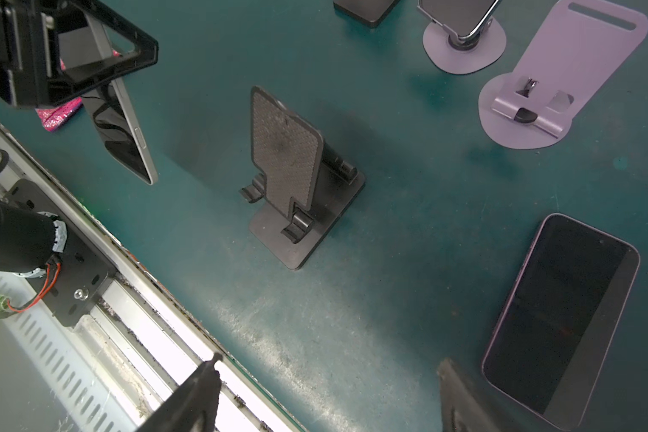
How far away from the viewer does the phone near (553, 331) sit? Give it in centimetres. 22.7 cm
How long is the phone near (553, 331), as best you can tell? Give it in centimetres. 14.7 cm
